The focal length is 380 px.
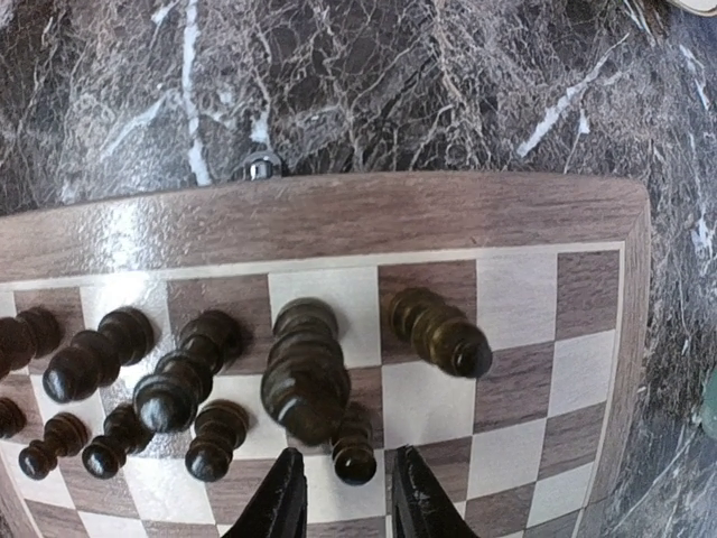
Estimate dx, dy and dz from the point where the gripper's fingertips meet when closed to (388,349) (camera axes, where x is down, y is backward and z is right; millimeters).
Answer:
(-29, -18, 11)

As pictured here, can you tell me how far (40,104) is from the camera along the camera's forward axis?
0.384ft

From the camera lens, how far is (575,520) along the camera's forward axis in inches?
5.13

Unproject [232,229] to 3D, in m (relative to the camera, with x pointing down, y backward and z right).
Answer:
(-0.011, -0.103, -0.032)

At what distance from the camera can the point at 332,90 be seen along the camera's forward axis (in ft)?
0.430

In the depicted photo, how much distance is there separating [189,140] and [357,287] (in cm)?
8.2

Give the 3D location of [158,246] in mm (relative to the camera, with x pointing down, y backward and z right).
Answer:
(-7, -101, -54)

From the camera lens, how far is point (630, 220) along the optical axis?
0.116 m

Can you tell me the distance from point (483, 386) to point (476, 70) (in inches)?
4.76

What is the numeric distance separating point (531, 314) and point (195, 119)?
0.446 ft

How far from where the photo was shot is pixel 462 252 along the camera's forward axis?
110 millimetres

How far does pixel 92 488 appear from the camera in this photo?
106 mm

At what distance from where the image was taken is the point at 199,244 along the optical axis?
0.335ft

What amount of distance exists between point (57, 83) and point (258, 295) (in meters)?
0.131

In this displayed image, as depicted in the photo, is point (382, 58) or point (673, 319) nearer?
point (382, 58)

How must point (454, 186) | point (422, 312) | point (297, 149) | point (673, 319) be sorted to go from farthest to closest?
point (673, 319) → point (297, 149) → point (454, 186) → point (422, 312)

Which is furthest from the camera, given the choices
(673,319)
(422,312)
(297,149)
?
(673,319)

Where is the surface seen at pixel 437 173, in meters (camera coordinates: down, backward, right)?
(-0.028, -0.107, 0.026)

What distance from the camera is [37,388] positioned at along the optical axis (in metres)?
0.100

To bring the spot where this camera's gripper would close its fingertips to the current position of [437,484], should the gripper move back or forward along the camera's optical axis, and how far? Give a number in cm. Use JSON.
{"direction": "back", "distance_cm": 2.1}

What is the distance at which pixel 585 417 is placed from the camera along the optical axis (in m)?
0.123

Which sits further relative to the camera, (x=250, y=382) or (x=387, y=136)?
(x=387, y=136)

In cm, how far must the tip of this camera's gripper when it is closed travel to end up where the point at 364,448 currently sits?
0.9

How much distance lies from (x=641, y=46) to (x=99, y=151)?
0.891 feet

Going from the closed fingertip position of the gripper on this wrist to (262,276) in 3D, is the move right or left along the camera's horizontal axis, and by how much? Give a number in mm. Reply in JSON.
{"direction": "left", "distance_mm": 24}

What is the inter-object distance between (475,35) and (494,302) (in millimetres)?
111

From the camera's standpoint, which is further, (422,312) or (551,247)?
(551,247)
